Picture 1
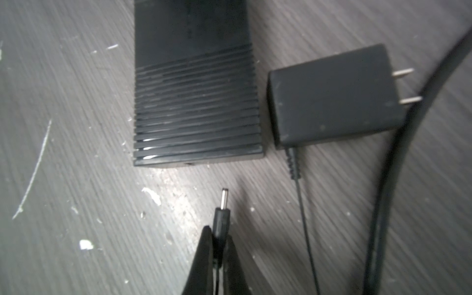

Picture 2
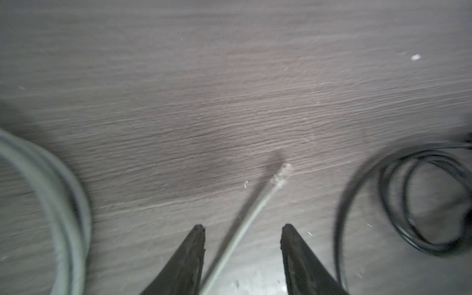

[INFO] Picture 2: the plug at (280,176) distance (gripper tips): 0.081 m
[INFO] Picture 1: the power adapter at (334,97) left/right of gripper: right
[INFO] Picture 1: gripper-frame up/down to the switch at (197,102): 0.068 m up
